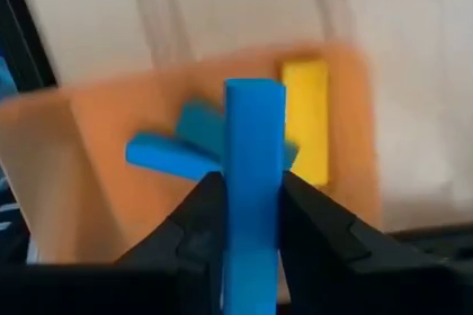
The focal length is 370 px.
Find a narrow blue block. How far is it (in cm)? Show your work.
Location: (155, 153)
Edge pixels: (169, 172), (177, 142)
Size in the image = sqrt((177 - 169)^2 + (172 - 142)^2) = 31 px
Actual size: about 1.9 cm
Depth = focal length * actual size / size in the image = 370 * 1.9 / 31 = 22.7 cm
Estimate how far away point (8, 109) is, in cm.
18.3
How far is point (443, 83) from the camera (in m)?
0.210
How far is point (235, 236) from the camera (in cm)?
9.1
